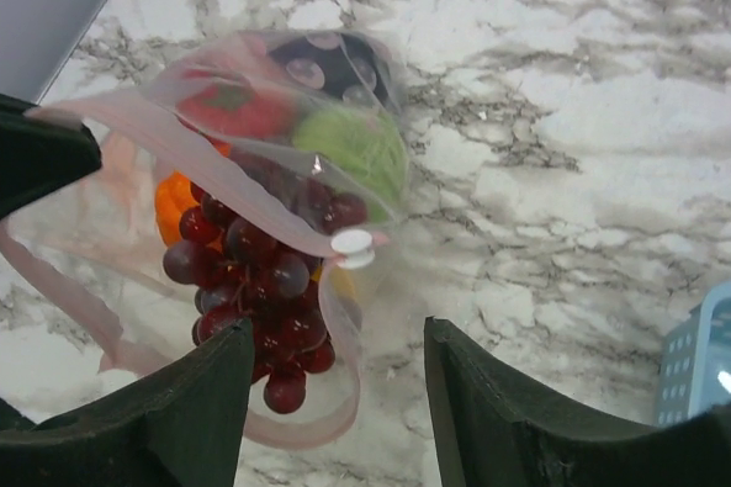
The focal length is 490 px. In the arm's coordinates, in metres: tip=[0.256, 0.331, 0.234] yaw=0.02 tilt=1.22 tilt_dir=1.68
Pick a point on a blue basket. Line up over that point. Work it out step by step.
Blue basket: at (719, 343)
Spot straight below the gripper: (428, 395)
Error right in the image ≈ 0.191 m
Error up in the image ≈ 0.026 m
Image right, in the arm's axes = (cos(yaw), sin(yaw)) = (cos(0.02), sin(0.02)) = (1.000, 0.020)
Image up, in the arm's axes = (-sin(yaw), cos(yaw)) = (-0.020, 1.000)
Move = error right × image right + error up × image up = 0.191 × (1.000, 0.020) + 0.026 × (-0.020, 1.000) = (0.190, 0.030) m
Target = tip + move = (0.256, 0.331) + (0.190, 0.030) = (0.446, 0.361) m
Distance to move = √(0.190² + 0.030²) = 0.192 m
Lined up before the move (within 0.02 m)? 0.192 ≥ 0.02, so no
